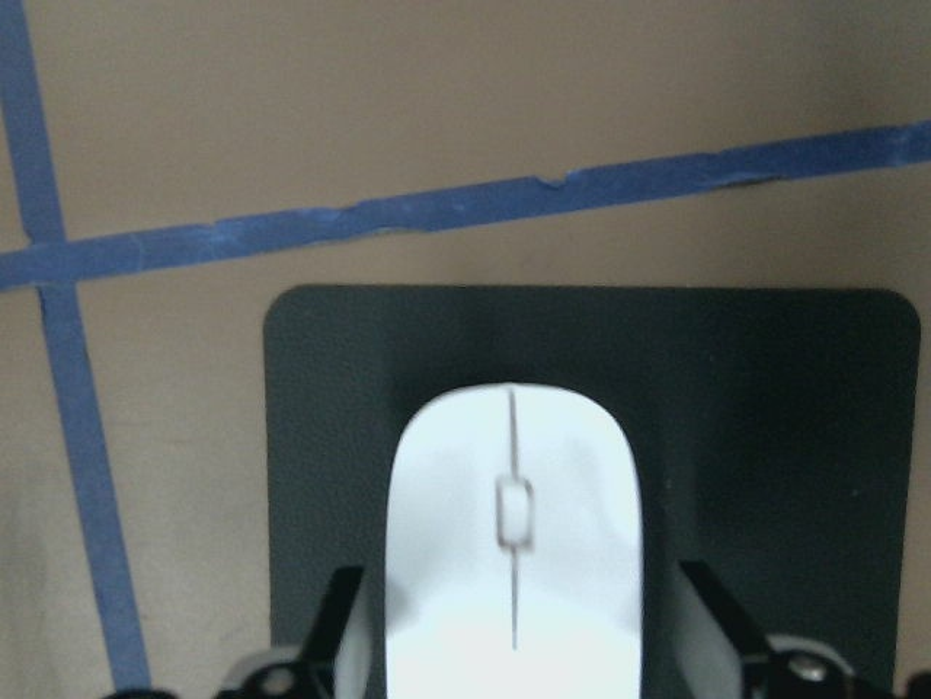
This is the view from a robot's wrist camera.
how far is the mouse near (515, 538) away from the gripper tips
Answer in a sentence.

The distance from the fingertips to the mouse near (515, 538) is 1.4 cm.

